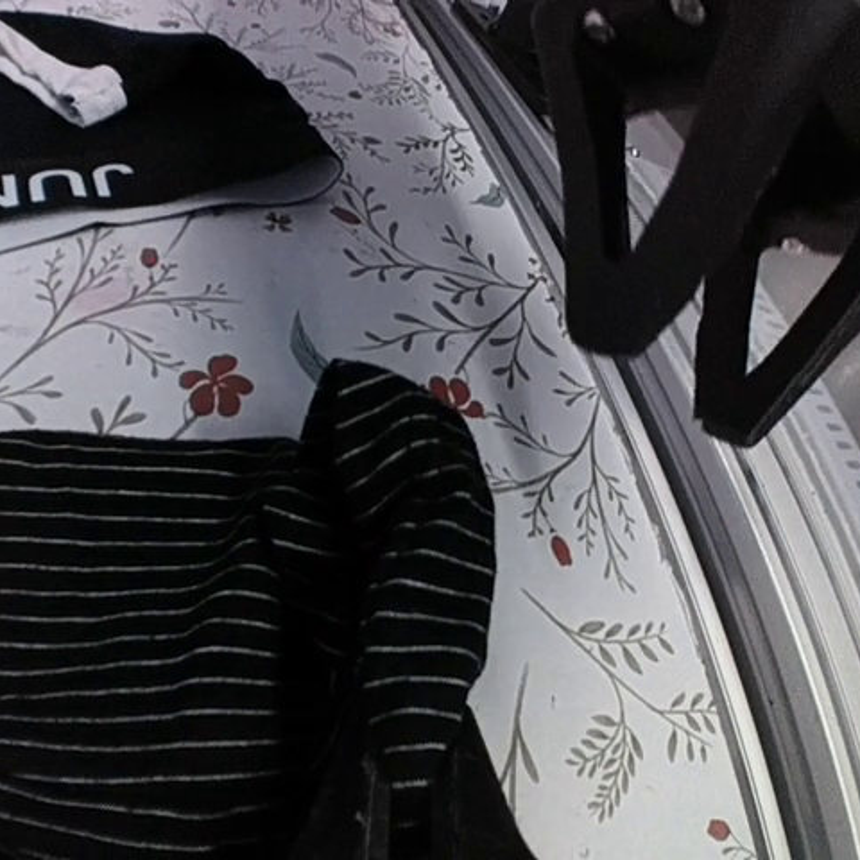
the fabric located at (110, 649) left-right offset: 52 mm to the left.
